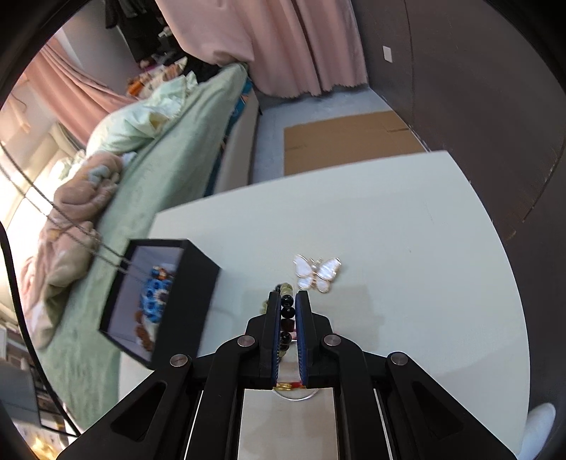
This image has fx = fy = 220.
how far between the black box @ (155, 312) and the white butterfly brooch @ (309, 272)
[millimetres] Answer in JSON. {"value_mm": 152}
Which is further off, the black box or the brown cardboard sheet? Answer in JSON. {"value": "brown cardboard sheet"}
